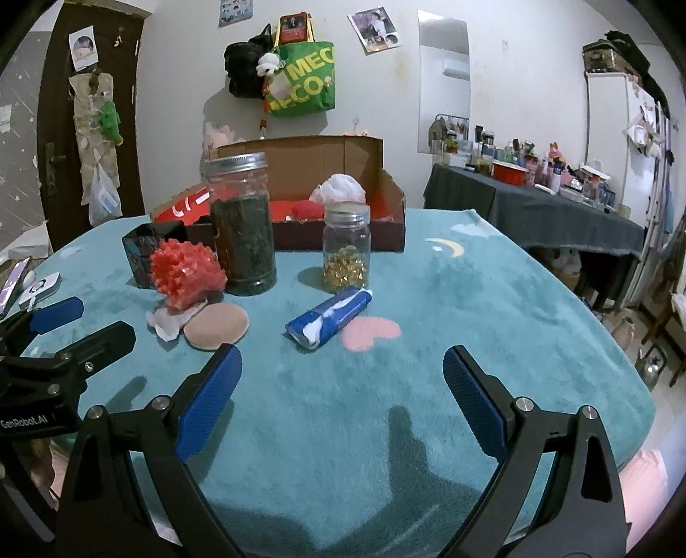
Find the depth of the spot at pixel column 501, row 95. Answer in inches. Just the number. 40.9
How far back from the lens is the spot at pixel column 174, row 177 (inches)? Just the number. 52.2
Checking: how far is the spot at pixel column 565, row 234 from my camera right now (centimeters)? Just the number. 73.1
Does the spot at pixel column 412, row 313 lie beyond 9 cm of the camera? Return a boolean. True
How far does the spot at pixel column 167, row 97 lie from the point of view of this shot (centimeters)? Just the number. 107.0
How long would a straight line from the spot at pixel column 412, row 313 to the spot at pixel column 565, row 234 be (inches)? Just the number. 38.2
